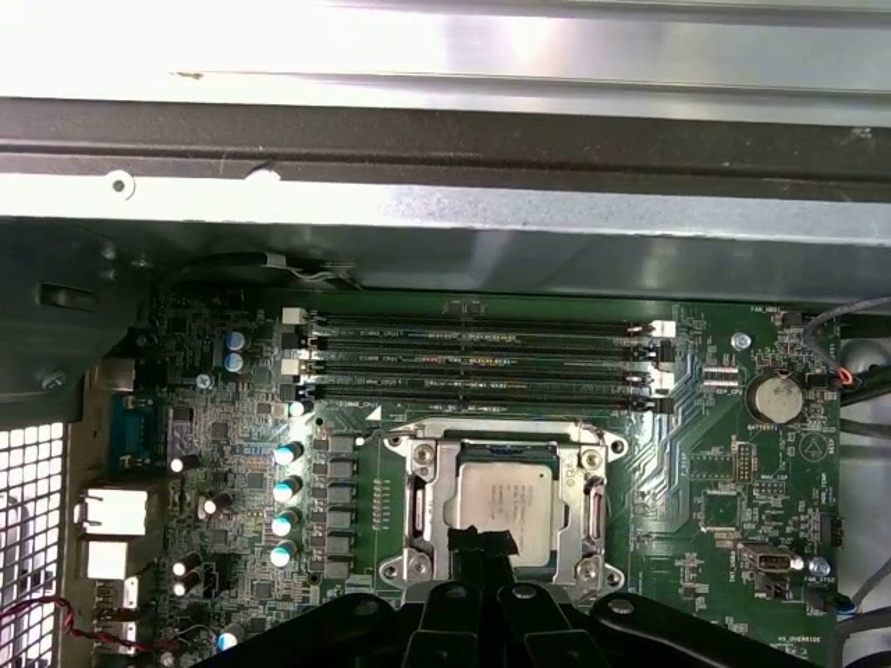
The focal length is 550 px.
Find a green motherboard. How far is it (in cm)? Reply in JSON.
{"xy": [425, 414], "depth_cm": 23.3}
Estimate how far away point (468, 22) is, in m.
0.26
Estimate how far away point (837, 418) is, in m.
0.23
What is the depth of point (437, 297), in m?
0.23
